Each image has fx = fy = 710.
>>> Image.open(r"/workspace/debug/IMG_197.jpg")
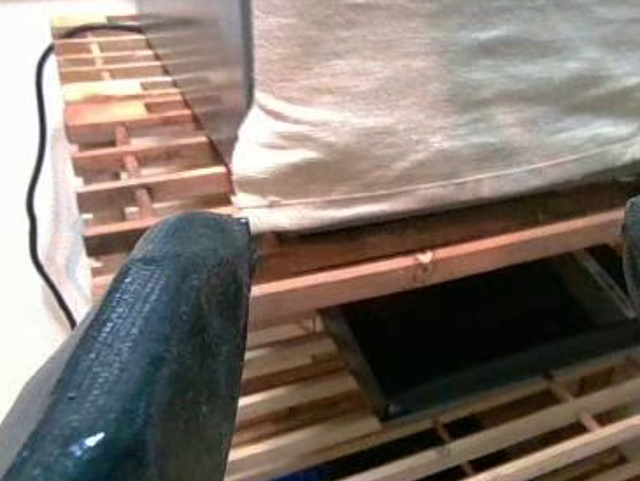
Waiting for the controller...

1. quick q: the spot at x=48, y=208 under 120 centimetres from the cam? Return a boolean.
true
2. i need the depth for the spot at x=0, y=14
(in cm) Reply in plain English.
Maybe 68.8 centimetres.
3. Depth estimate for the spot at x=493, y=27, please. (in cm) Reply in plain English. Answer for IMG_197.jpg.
Depth: 30.7 centimetres.
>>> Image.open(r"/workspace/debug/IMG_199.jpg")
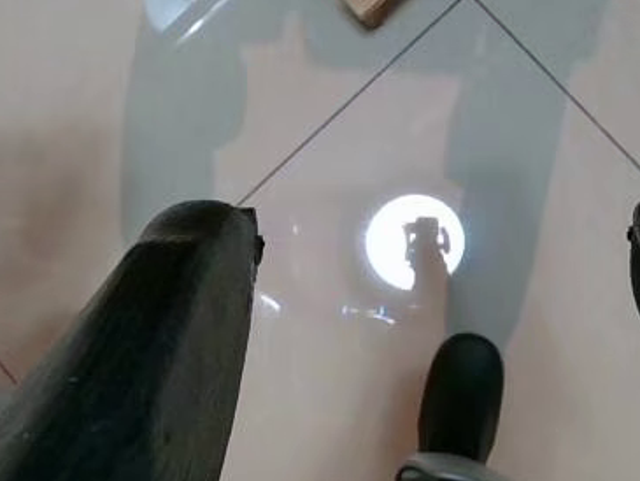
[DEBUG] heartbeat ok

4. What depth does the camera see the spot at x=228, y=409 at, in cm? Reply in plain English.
Approximately 9.2 centimetres.
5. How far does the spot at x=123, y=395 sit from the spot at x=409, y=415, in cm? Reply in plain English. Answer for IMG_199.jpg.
The distance is about 64.2 centimetres.
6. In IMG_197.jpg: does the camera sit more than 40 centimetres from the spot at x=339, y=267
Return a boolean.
false
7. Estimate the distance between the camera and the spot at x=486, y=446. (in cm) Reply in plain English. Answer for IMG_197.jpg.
It's roughly 49.3 centimetres from the lens.
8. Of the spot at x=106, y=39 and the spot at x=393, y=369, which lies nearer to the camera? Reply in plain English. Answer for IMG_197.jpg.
The spot at x=393, y=369 sits closer.
